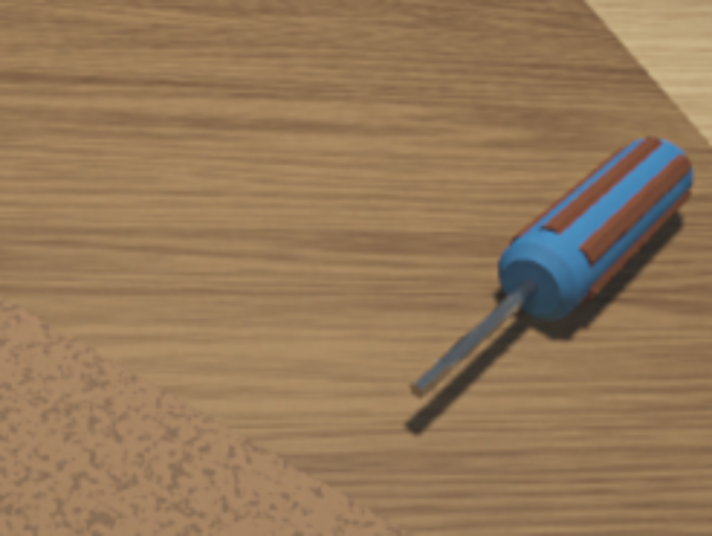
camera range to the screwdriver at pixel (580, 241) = 9.8 inches
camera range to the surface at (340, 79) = 12.8 inches
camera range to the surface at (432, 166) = 11.7 inches
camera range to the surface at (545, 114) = 13.1 inches
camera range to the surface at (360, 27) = 14.0 inches
